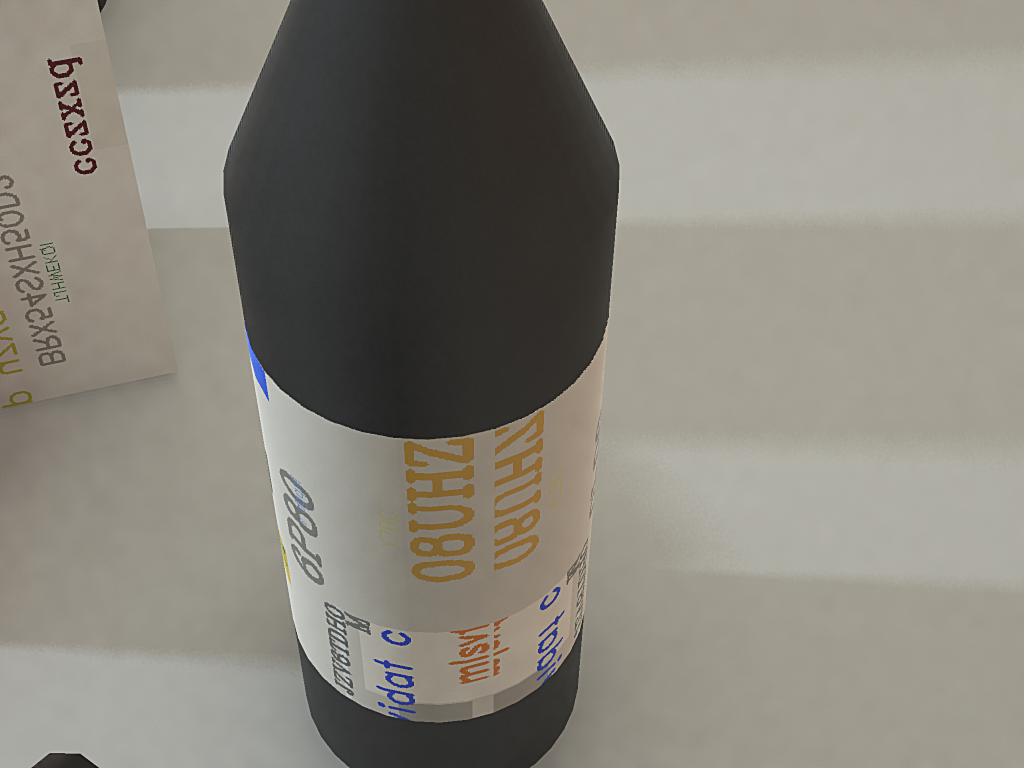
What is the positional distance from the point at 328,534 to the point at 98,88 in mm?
157

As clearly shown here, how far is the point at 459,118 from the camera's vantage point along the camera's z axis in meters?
0.273

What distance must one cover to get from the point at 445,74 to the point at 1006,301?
0.332 m

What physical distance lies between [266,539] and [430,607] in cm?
13.4

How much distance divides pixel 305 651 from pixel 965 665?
7.31 inches

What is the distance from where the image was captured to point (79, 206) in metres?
0.462

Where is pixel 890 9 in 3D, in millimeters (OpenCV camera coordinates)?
(153, -151, 656)

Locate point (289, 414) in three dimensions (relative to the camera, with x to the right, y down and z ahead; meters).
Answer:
(-0.045, 0.006, 0.326)

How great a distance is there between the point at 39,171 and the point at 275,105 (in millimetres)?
186

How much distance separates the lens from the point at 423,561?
0.346 meters

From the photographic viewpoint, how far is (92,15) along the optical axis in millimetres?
418

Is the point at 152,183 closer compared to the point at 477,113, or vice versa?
the point at 477,113

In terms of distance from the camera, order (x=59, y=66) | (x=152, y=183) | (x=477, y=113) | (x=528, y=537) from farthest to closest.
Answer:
(x=152, y=183), (x=59, y=66), (x=528, y=537), (x=477, y=113)

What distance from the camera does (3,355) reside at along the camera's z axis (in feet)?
1.626

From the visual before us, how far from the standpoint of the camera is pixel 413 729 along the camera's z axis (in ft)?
1.316

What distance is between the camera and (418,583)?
0.352 meters

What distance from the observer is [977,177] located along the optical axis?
1.936 feet

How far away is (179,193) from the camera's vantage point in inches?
22.82

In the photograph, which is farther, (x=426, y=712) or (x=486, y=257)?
(x=426, y=712)

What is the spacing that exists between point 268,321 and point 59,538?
0.661 ft

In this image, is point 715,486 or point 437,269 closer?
point 437,269

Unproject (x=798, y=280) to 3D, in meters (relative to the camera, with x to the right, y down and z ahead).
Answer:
(0.098, -0.035, 0.555)

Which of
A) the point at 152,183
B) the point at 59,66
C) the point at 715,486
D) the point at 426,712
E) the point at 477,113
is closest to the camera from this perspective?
the point at 477,113
